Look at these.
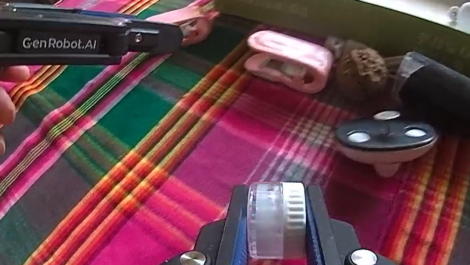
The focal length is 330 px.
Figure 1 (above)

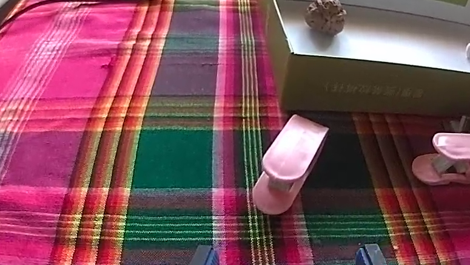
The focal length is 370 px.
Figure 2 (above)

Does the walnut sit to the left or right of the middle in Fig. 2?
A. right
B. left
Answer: A
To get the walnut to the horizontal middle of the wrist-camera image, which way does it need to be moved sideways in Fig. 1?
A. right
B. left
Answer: B
